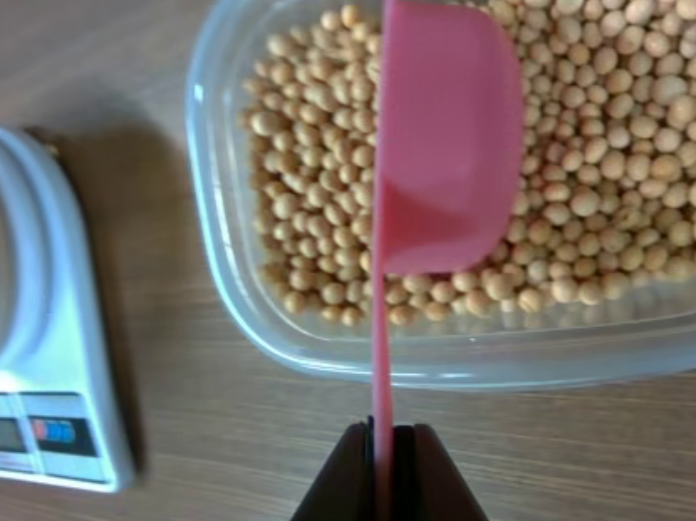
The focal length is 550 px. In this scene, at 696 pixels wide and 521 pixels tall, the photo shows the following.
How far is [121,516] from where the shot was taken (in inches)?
13.22

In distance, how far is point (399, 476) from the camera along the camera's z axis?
7.8 cm

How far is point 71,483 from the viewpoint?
334 mm

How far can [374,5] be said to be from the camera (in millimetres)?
150

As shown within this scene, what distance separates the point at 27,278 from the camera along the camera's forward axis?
11.51 inches

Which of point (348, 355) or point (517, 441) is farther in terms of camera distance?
point (517, 441)

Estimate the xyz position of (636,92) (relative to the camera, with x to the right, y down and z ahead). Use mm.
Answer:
(76, -44, 136)

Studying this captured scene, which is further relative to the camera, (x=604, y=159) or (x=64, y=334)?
(x=64, y=334)

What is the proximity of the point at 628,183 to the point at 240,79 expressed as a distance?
0.370 ft

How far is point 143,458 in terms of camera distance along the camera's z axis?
318 mm

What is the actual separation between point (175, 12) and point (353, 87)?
0.161 metres

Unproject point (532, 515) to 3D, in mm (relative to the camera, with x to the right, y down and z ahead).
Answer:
(68, 94, 197)

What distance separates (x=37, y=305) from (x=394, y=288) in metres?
0.230

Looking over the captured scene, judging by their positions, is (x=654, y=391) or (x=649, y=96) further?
(x=654, y=391)

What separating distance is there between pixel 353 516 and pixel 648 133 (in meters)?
0.122

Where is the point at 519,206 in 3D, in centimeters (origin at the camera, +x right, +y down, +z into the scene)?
(4.7, -1.5, 14.5)

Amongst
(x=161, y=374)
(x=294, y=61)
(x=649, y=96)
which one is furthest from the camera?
(x=161, y=374)

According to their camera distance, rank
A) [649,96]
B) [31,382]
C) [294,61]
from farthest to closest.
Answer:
[31,382] → [294,61] → [649,96]

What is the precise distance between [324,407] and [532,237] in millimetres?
136

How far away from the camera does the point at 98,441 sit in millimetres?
308

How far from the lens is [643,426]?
6.79 inches

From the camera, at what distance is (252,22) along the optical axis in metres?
0.154

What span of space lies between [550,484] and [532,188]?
0.371 feet
